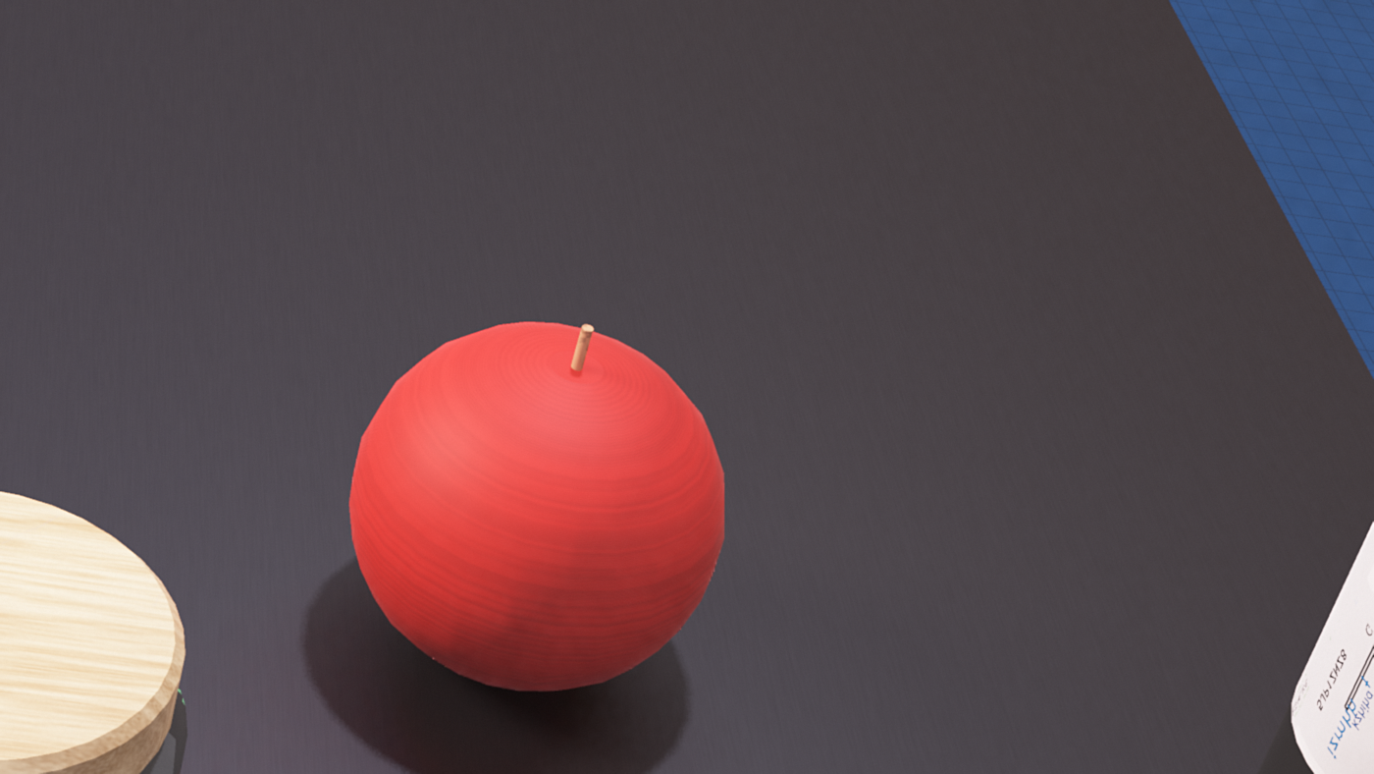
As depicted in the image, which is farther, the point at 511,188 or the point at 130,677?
the point at 511,188

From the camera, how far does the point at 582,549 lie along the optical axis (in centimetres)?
64.1

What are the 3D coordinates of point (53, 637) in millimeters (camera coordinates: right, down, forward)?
(-106, 42, 521)

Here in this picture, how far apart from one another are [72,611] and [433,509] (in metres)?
0.128

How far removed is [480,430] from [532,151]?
245 millimetres

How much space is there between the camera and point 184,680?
2.174 ft

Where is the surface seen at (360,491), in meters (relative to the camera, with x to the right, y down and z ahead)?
(-0.069, 0.022, 0.664)

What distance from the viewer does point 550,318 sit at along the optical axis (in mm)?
811

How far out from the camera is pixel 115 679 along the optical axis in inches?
20.32

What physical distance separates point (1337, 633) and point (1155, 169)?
322 millimetres

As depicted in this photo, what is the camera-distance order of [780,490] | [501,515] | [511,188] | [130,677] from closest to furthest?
[130,677], [501,515], [780,490], [511,188]

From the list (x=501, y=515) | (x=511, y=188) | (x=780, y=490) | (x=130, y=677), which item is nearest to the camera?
(x=130, y=677)

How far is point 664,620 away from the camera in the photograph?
0.662 meters

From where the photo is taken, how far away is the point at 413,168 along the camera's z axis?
85.5 centimetres

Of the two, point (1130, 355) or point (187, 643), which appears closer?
point (187, 643)

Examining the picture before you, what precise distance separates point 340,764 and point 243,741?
2.1 cm

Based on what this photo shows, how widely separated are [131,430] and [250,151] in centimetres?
13.5

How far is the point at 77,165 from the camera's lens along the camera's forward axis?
2.673ft

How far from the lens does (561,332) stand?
672 mm

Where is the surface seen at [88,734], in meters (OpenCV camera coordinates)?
(-0.097, 0.056, 0.504)

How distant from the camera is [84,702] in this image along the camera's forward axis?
51.0 centimetres

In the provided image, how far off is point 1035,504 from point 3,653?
347 millimetres
